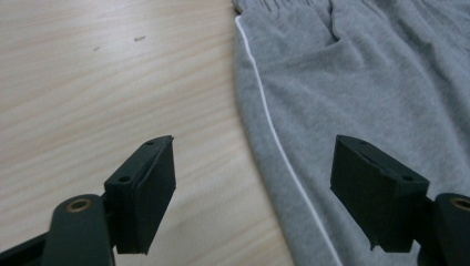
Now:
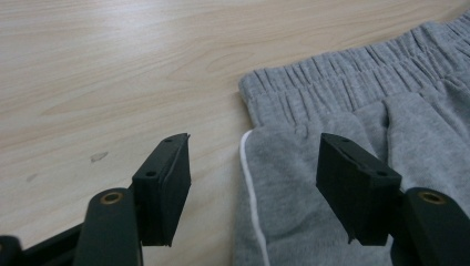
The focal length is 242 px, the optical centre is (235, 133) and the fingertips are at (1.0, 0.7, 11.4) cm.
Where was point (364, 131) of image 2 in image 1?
[318, 16]
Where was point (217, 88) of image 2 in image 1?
[216, 3]
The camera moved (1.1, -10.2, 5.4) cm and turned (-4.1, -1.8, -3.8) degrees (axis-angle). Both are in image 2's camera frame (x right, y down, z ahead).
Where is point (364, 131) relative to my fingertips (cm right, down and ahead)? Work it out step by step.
Match in image 1: (318, 16)
Lens distortion: small
Without the rotation = (318, 16) rotated by (4.1, 1.8, 3.8) degrees = (339, -1)
Disparity in y = -1 − 131 = -132 px
Pixels from centre = -1 − 133 = -134 px
Depth = (focal length × move down − pixels from centre × move ahead) / disparity = (242 × (-10.2) − (-134) × 5.4) / (-132) = (-2468.4 − (-723.6)) / (-132) = -1744.8 / (-132) = 13.2 cm
Right of the camera = (x − centre x) × depth / focal length = (364 − 235) × 13.2 / 242 = 7.0 cm
Down from the camera = (y − centre y) × depth / focal length = (131 − 133) × 13.2 / 242 = -0.1 cm
From the fingertips = (right, down, depth) − fingertips = (7.0, -0.1, 13.2) − (1.0, 0.7, 11.4) = (6.0, -0.8, 1.8) cm
Between the fingers? no
